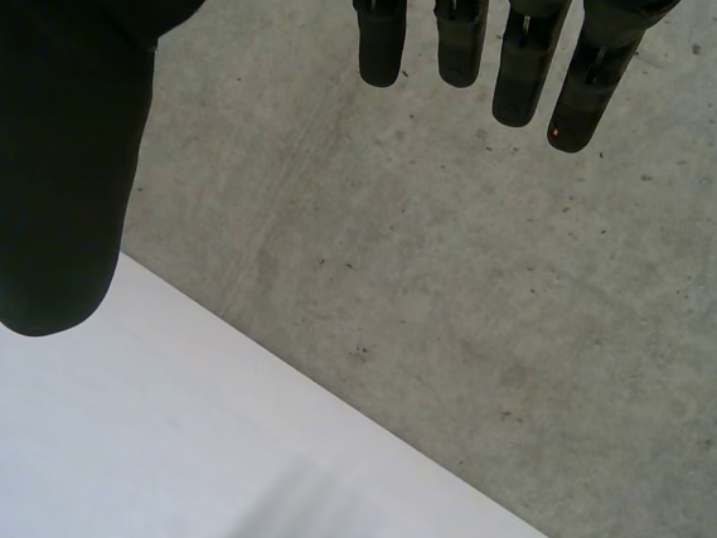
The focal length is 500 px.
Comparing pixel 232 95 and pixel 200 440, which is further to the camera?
pixel 232 95

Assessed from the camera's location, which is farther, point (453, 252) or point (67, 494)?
point (453, 252)

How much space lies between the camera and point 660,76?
1.863 feet

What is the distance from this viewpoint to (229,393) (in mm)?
558

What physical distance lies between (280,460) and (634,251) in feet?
1.536

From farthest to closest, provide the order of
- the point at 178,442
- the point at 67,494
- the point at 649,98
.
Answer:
1. the point at 649,98
2. the point at 178,442
3. the point at 67,494

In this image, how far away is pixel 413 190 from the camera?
0.652m

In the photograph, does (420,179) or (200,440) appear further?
(420,179)

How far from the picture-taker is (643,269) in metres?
0.587

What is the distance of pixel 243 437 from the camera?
0.495m

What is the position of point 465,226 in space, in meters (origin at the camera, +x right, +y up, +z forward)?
(0.138, 0.055, 0.638)

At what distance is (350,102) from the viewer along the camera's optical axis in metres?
0.665

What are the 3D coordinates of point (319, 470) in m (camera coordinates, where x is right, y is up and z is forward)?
(-0.040, -0.207, 0.512)

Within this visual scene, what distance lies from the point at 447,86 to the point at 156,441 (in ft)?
1.713

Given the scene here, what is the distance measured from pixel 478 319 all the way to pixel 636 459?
254 millimetres

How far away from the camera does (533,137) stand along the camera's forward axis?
1.999 ft

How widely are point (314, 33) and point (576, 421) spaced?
614 millimetres

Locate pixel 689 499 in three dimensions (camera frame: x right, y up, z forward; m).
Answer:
(0.398, -0.277, 0.592)

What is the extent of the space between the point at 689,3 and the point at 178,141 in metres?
0.682

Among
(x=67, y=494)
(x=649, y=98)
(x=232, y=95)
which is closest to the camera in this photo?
(x=67, y=494)

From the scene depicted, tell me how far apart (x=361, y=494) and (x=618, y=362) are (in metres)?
0.348

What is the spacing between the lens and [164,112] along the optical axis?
29.12 inches

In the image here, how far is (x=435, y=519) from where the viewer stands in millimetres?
539
